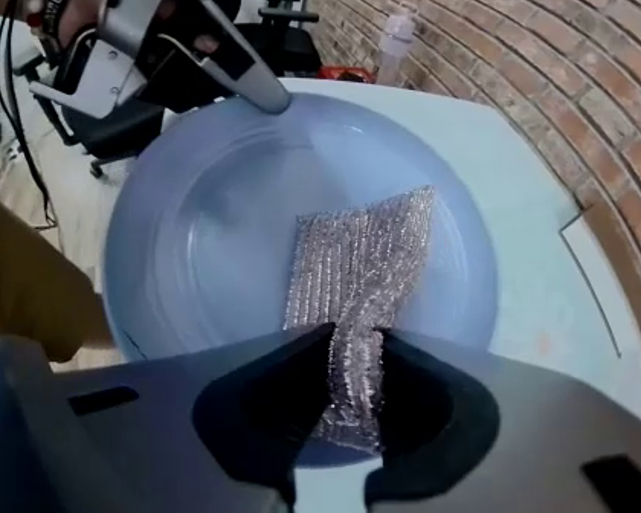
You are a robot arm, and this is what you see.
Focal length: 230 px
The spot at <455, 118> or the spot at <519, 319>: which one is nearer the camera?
the spot at <519, 319>
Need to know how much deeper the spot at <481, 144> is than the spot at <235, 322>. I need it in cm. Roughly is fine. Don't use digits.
fourteen centimetres
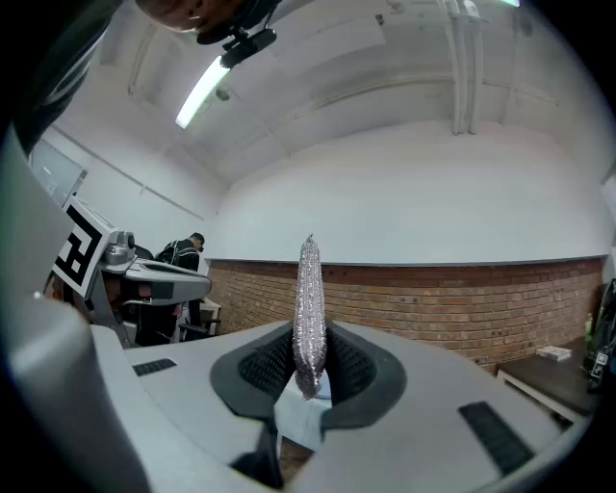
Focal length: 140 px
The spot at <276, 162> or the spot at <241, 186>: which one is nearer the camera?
the spot at <276, 162>
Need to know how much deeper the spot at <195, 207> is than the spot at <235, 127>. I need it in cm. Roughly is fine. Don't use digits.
fifty-nine centimetres
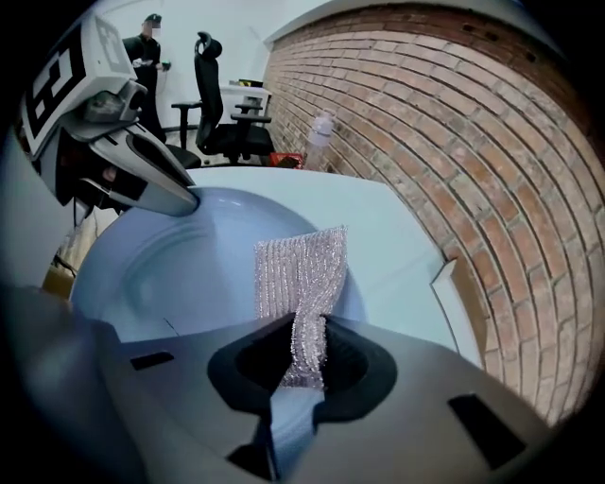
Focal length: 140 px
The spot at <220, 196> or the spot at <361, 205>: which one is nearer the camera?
the spot at <220, 196>
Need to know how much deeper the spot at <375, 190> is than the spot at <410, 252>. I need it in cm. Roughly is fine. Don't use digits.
nine centimetres
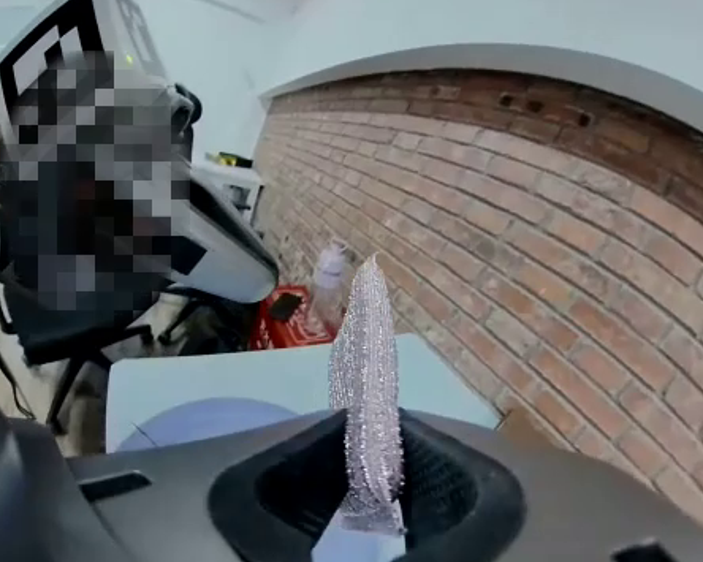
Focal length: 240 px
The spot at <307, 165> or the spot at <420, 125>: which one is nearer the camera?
the spot at <420, 125>
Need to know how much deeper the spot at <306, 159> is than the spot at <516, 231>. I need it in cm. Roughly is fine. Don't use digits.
seventy-eight centimetres
